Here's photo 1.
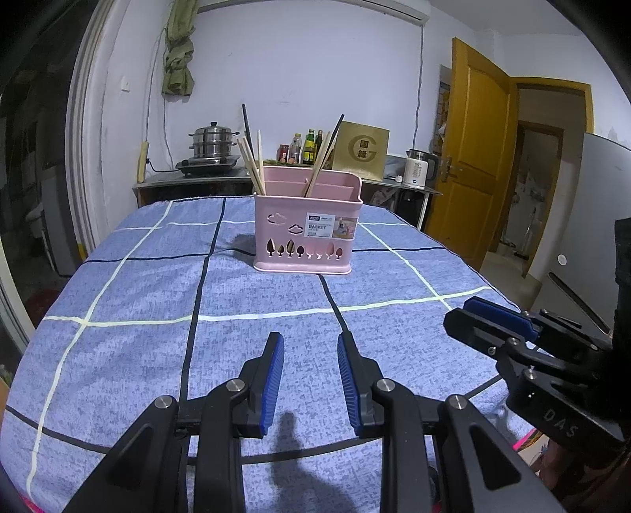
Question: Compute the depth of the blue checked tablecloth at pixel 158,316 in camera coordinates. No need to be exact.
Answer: 23cm

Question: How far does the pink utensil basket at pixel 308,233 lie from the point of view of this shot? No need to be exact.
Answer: 33cm

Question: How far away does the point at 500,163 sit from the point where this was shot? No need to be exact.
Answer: 135cm

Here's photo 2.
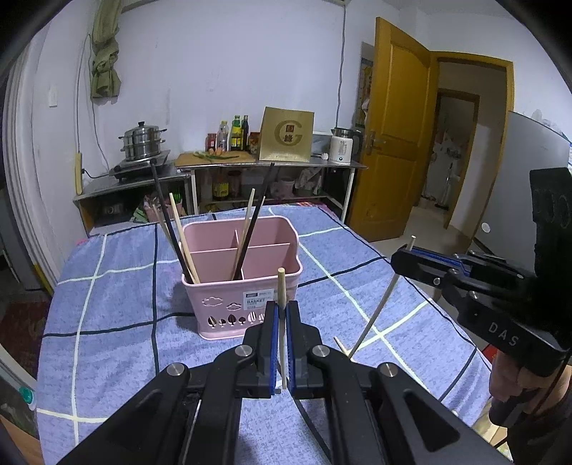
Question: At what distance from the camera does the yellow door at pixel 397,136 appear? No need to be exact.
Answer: 137cm

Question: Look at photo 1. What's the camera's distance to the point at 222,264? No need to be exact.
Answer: 34cm

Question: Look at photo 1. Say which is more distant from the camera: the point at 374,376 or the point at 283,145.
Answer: the point at 283,145

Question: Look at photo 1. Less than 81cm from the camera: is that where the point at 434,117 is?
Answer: no

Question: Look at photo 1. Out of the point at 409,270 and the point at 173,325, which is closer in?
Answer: the point at 173,325

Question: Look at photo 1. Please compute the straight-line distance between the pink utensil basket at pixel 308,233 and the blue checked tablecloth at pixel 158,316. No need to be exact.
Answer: 22cm

